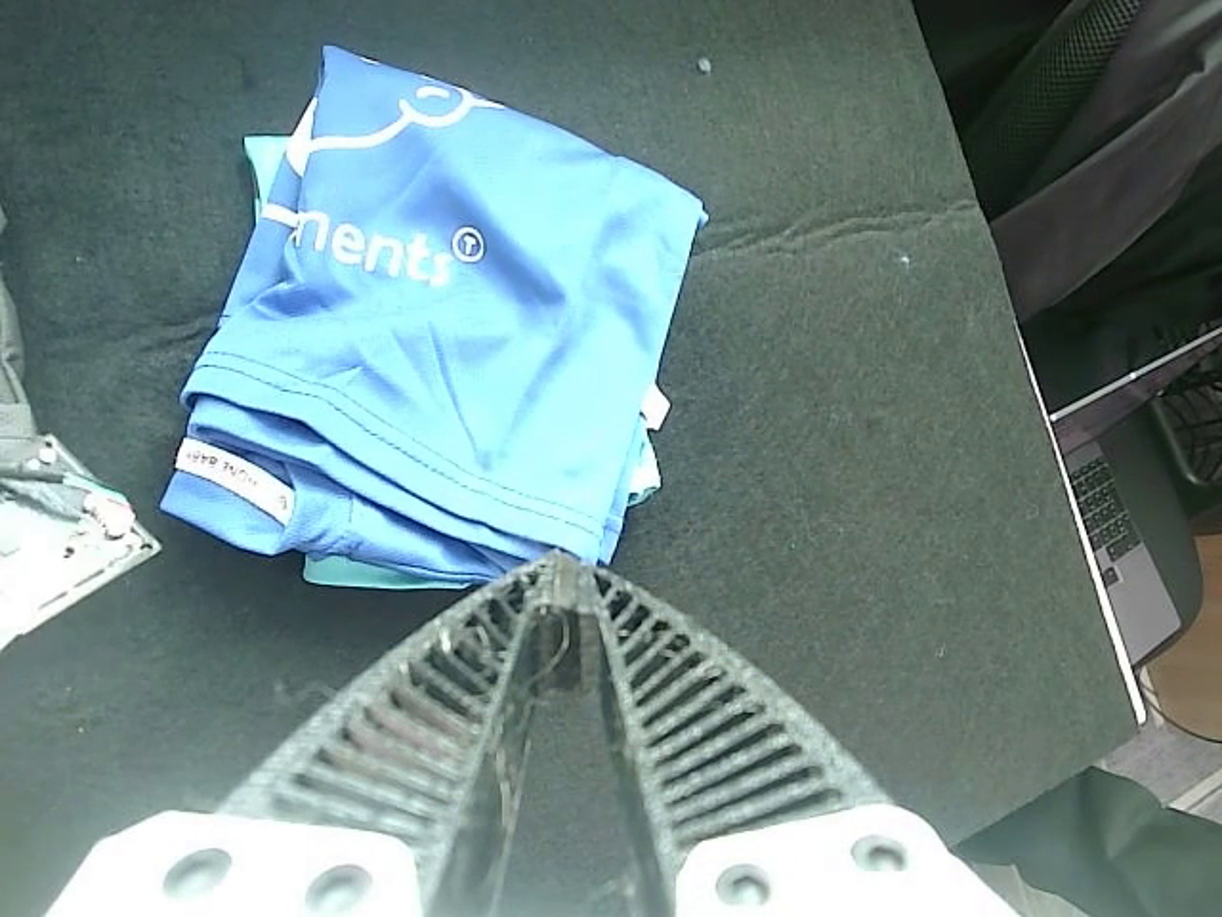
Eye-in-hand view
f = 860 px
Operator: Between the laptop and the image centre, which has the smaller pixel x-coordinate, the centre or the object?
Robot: The centre
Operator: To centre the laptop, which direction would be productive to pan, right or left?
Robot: Right
